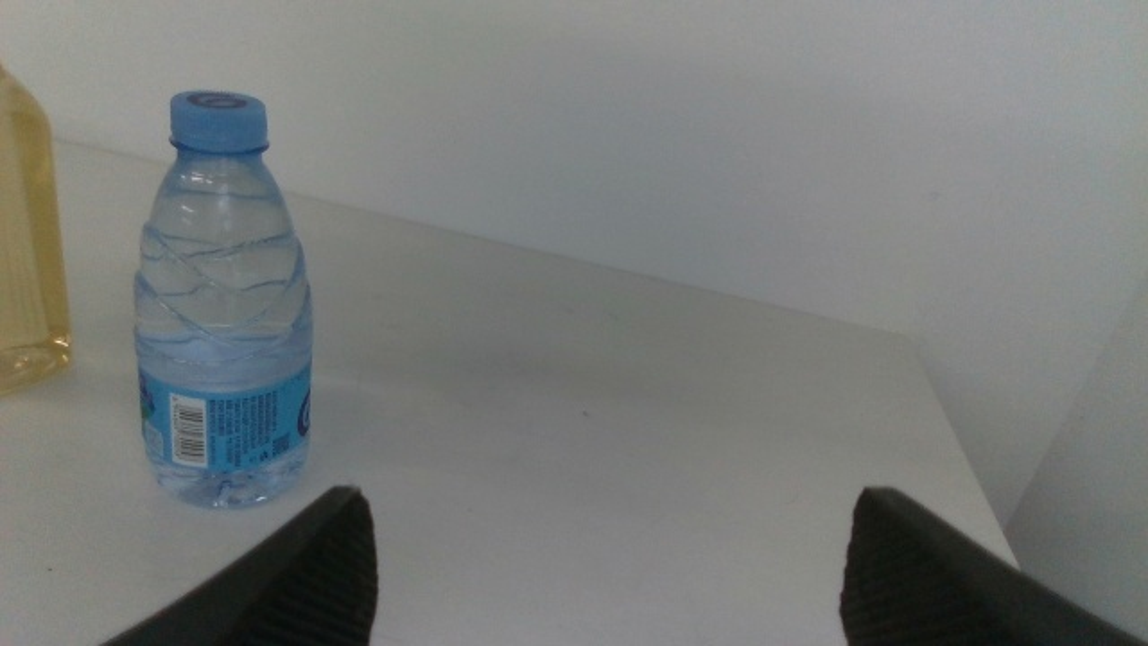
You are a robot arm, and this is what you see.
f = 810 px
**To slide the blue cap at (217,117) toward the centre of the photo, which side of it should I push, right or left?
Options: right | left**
left

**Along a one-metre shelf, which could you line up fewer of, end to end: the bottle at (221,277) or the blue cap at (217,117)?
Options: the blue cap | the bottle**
the bottle

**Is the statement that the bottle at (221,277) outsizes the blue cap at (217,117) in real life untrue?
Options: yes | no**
no

